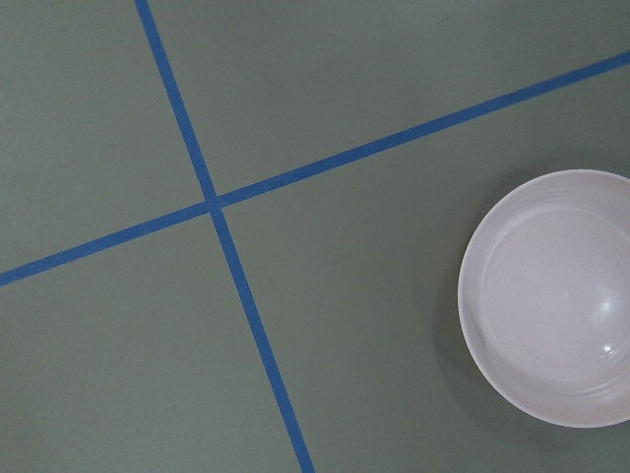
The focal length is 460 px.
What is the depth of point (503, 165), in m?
0.388
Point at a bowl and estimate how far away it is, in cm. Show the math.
Pixel: (543, 291)
Endpoints: (543, 175), (543, 420)
Apparent size = 420 - 175 = 245 px
True size ≈ 19.2 cm
Depth = focal length · true size / apparent size = 460 · 19.2 / 245 = 36.0 cm
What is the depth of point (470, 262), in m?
0.369
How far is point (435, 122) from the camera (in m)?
0.388
